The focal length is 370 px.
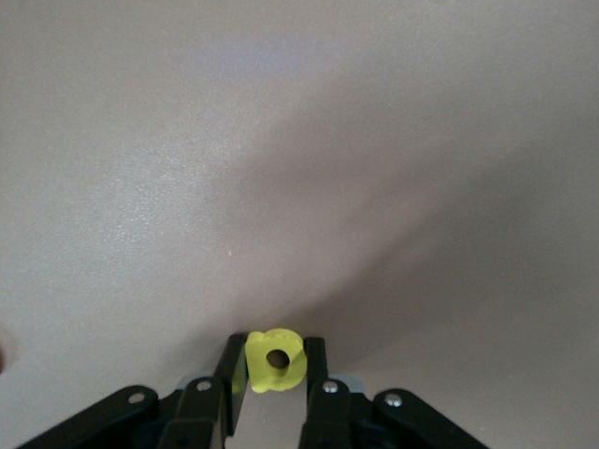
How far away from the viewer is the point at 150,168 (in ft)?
0.491

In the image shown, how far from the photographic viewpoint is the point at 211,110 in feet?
0.481

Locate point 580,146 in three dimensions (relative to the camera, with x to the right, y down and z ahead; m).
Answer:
(0.113, -0.031, 0.146)

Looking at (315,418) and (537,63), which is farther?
(537,63)

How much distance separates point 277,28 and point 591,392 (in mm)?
203

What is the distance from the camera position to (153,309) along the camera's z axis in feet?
0.516

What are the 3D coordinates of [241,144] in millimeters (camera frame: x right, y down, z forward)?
(-23, -32, 148)

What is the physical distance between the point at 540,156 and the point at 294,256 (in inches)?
4.22

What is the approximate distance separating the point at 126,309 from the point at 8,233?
5.8 cm

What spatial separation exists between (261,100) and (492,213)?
0.104m

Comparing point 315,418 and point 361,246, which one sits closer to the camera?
point 315,418

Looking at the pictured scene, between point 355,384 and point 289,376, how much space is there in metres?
0.031

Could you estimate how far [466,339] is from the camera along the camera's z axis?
0.156 meters

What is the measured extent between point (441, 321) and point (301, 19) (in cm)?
13.5

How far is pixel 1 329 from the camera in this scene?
0.159 meters

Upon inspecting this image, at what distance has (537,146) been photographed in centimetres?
14.6

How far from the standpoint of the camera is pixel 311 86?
0.475 ft

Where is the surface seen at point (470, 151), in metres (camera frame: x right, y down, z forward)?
(0.069, -0.029, 0.147)

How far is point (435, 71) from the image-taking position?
14.3 cm

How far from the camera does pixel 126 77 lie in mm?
146
